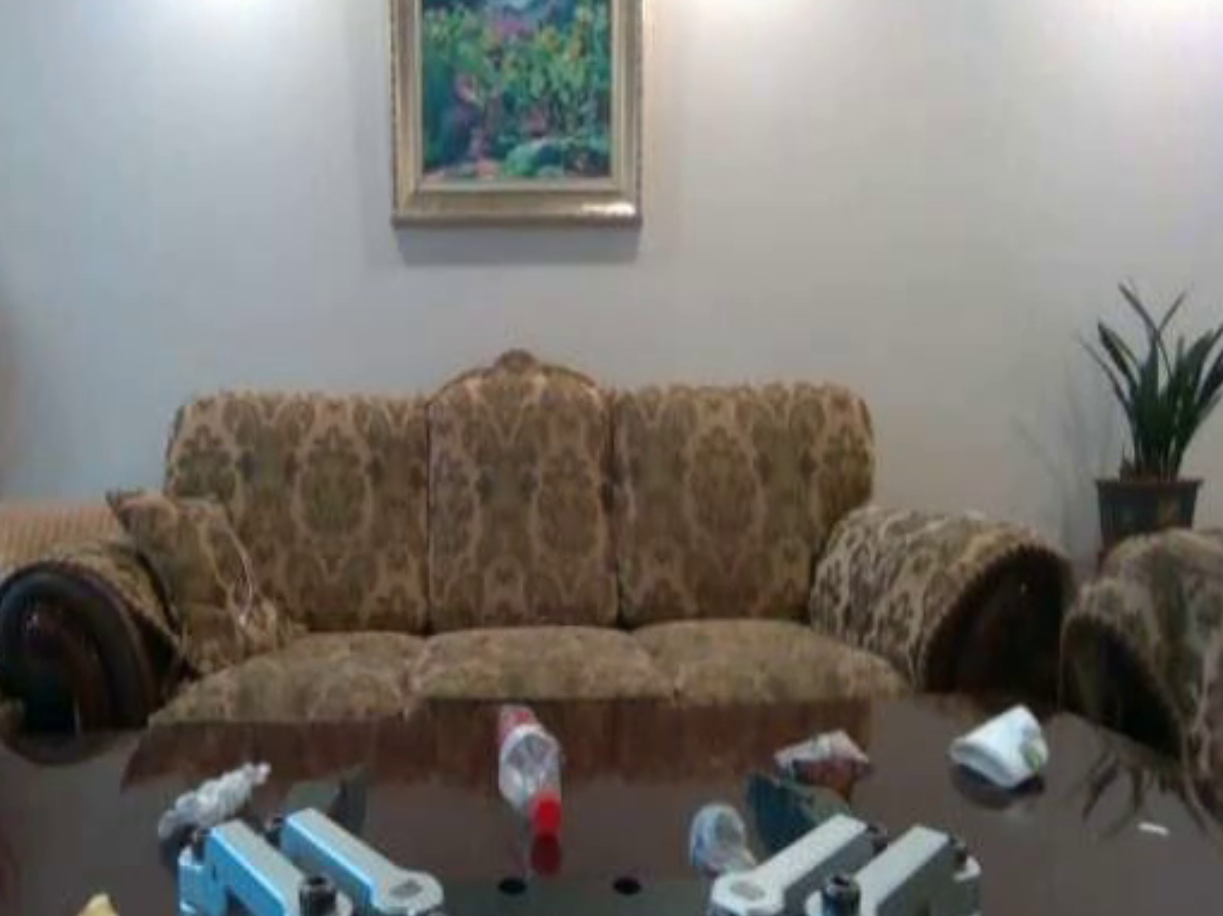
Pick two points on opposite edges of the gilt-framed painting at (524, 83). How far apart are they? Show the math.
Real size ~ 78.4 cm
Edges: (394, 83), (641, 83)
Size in pixels = 641 - 394 = 247 px
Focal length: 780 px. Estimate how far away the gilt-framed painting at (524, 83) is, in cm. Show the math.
Depth = focal length * real size / size in pixels = 780 * 78.4 / 247 = 247.6 cm
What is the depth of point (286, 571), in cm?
215.0
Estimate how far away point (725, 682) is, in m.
1.624
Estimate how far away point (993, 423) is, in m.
2.569
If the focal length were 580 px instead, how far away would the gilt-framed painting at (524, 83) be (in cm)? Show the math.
Depth = focal length * real size / size in pixels = 580 * 78.4 / 247 = 184.1 cm
